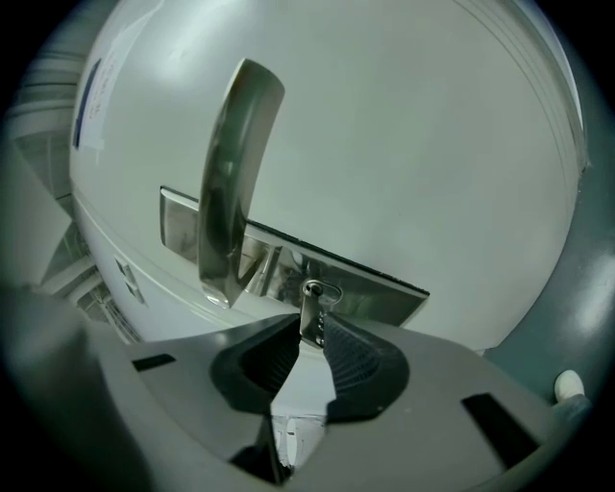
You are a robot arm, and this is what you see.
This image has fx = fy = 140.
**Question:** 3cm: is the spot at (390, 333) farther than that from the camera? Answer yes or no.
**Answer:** yes

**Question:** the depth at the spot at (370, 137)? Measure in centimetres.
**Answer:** 9.1cm

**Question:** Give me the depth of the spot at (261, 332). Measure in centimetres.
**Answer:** 7.3cm

